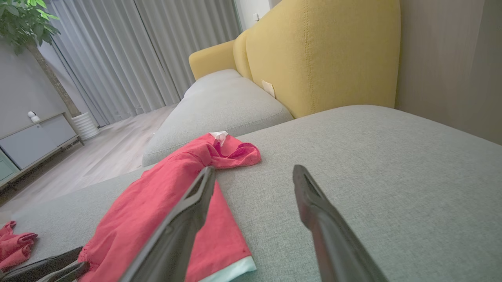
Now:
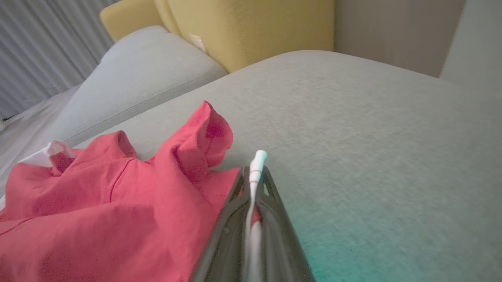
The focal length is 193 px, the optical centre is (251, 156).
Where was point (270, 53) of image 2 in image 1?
[334, 103]
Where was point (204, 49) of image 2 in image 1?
[273, 94]
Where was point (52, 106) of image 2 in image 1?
[137, 123]
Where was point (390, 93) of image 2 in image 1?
[444, 151]
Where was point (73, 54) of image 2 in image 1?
[162, 85]
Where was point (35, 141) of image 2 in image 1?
[119, 148]
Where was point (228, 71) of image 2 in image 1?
[294, 115]
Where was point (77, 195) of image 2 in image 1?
hidden
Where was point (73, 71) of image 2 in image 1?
[158, 98]
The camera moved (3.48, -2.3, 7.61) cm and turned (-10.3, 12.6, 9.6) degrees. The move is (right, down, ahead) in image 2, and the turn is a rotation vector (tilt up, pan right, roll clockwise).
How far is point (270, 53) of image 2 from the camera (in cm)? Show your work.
Match in image 1: (334, 103)
Lens distortion: small
With the camera's turn undone = (334, 103) rotated by (10.3, -12.6, -9.6) degrees = (279, 58)
Shift in x = 279 - 270 = 9 px, too small to triangulate
Depth by eye ≈ 49.8 cm
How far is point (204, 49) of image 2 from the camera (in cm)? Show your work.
Match in image 1: (273, 94)
Lens distortion: small
With the camera's turn undone = (273, 94) rotated by (10.3, -12.6, -9.6) degrees = (216, 53)
Shift in x = 216 - 204 = 12 px
Pixels from centre = 216 - 251 = -35 px
Depth = (focal length · move right - pixels from centre · move ahead) / shift = (193 · 3.48 - (-35) · 7.61) / 12 = (671.64 - (-266.35)) / 12 = 937.99 / 12 = 78.2 cm
